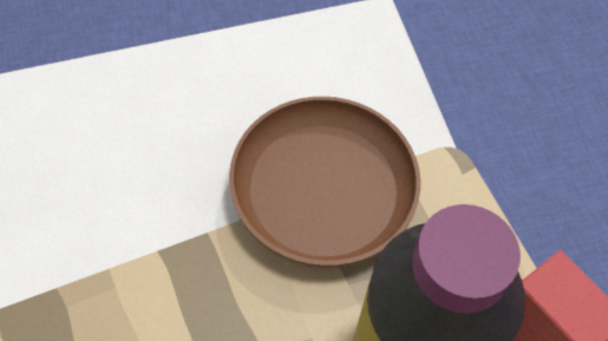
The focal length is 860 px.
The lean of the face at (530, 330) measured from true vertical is 0 degrees.
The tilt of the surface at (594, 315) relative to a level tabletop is 0 degrees.
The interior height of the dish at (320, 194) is 1.2 cm.
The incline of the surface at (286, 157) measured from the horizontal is 0 degrees.
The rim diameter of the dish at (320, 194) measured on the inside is 8.0 cm.
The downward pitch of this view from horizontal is 61 degrees.
